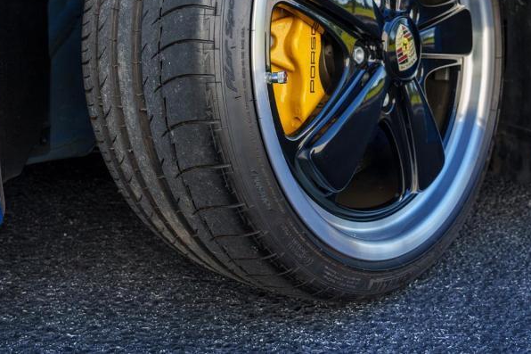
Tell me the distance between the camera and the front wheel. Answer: around 4.5 ft
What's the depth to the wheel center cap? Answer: around 4.7 ft
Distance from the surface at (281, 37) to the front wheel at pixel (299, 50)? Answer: around 0.1 ft
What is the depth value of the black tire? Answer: around 3.9 ft
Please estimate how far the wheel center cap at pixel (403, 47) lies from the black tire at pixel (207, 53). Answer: around 1.1 ft
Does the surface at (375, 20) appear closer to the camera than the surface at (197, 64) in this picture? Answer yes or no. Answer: no
